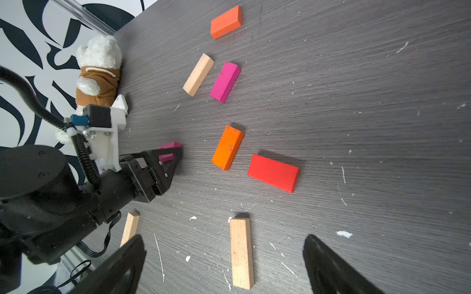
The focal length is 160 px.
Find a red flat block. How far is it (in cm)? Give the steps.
Position in the image: (272, 172)
Edge pixels: (249, 166), (297, 181)
Apparent size = √((297 - 249)² + (181 - 166)²) = 50 px
Real size ≈ 6.2 cm
Depth = focal length × real size / apparent size = 160 × 6.2 / 50 = 19.8 cm
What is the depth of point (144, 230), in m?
0.35
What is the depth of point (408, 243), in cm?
14.5
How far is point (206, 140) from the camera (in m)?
0.30
